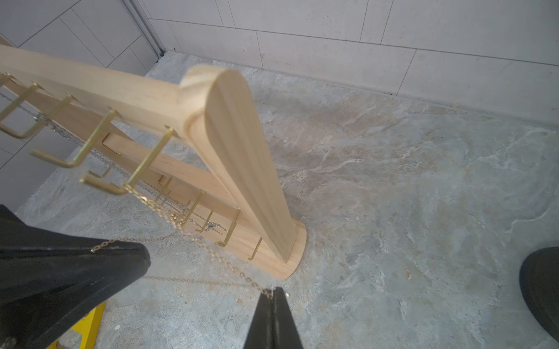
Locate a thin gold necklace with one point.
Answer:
(241,273)

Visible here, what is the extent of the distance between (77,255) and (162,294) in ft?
0.849

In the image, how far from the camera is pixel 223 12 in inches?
18.06

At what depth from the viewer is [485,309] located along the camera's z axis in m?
0.240

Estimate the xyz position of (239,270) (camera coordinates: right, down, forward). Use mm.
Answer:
(-50, 128, 316)

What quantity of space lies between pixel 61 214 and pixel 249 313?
47.6 cm

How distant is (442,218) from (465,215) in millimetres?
29

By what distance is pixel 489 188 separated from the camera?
0.293 metres

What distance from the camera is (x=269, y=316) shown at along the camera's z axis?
0.075 metres

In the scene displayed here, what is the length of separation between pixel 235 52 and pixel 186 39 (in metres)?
0.176

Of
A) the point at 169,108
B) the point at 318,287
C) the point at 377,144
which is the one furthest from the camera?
the point at 377,144

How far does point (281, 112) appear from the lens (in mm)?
435

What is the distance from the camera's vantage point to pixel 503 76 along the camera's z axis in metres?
0.311

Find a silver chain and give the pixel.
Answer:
[61,131]

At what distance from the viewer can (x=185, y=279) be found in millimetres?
327

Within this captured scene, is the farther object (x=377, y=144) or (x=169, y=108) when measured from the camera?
(x=377, y=144)

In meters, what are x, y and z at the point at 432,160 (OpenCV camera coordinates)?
(0.269, -0.037, 0.326)

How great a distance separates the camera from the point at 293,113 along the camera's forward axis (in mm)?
427

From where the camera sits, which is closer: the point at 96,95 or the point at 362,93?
the point at 96,95
